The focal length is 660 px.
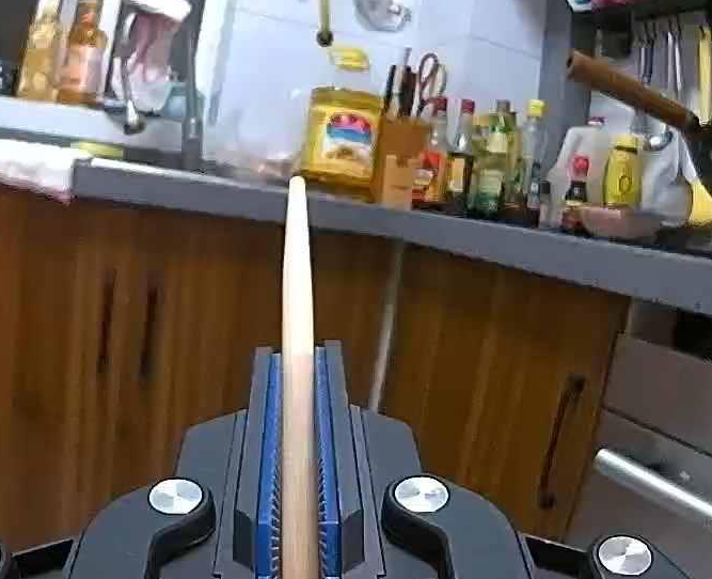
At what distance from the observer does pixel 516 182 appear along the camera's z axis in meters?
1.299

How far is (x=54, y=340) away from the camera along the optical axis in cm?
85.4

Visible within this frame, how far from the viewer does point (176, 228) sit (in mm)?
896

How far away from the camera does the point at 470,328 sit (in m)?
0.844

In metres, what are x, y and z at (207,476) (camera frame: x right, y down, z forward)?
(-0.020, 0.026, 0.088)

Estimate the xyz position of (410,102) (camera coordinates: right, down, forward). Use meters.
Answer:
(0.122, -0.406, 1.396)

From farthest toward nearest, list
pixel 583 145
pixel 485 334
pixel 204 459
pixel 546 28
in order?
pixel 546 28 → pixel 583 145 → pixel 485 334 → pixel 204 459

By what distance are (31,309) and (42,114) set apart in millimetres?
629

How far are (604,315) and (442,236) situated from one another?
0.296m

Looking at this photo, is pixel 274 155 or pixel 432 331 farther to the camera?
pixel 274 155

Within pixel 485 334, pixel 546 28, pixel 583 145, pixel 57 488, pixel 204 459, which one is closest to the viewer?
pixel 204 459

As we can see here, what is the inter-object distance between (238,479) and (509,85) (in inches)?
57.04

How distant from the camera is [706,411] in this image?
503mm

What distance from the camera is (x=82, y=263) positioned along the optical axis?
0.851 metres

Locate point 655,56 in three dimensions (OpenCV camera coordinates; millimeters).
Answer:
(611, -446, 1165)

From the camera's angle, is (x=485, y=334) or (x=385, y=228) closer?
(x=485, y=334)

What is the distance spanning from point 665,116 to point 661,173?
0.585 metres

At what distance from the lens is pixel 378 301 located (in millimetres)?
1044

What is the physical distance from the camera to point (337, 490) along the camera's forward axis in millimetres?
86

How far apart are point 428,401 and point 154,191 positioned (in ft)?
1.559

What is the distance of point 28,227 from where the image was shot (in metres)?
0.810

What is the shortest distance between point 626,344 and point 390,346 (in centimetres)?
48.8

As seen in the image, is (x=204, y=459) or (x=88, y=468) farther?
(x=88, y=468)
